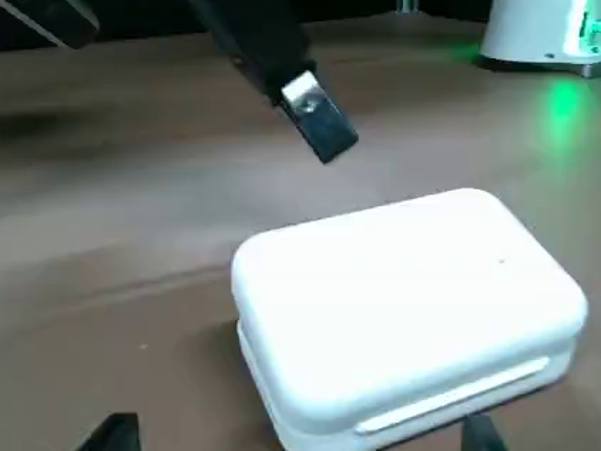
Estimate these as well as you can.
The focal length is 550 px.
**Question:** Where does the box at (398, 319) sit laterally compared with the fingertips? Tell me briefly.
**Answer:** Looks like 2.8 centimetres to the right.

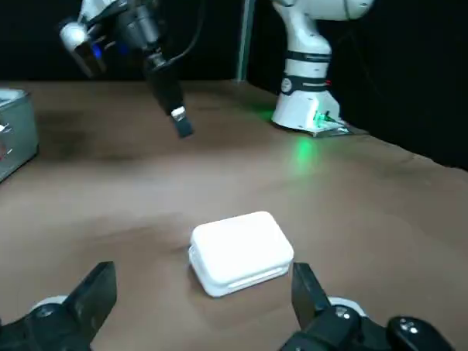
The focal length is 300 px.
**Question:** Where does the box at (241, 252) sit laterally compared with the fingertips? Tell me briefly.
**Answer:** Looks like 2.7 centimetres to the right.

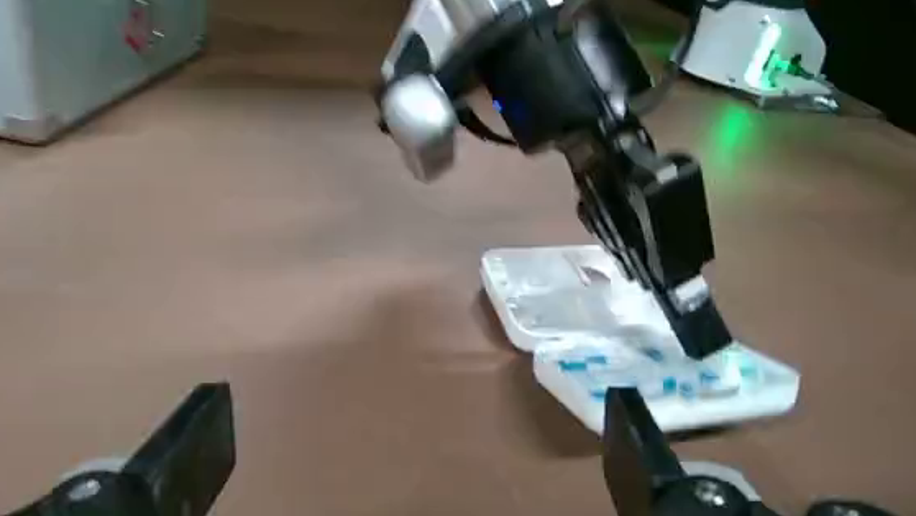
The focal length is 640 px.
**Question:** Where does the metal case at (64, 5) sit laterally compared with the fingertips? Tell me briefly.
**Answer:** Looks like 26.1 centimetres to the left.

